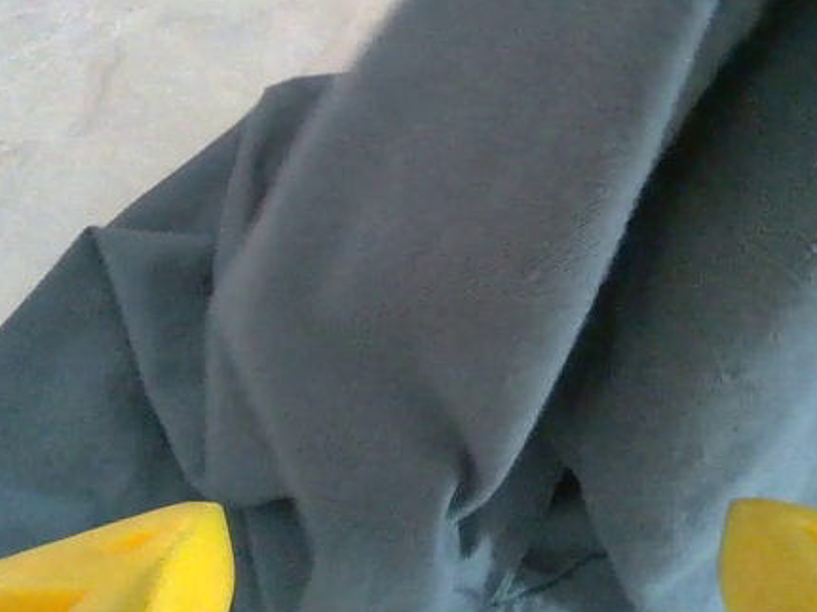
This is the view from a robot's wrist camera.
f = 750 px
Operator: How far laterally do the gripper fingers have to travel to be aligned with the grey cloth located at x=683, y=210? Roughly is fine.
Robot: right: 0.04 meters
Operator: Still short of the grey cloth located at x=683, y=210 after the jaws advance 0.1 meters straight ahead?
Robot: no
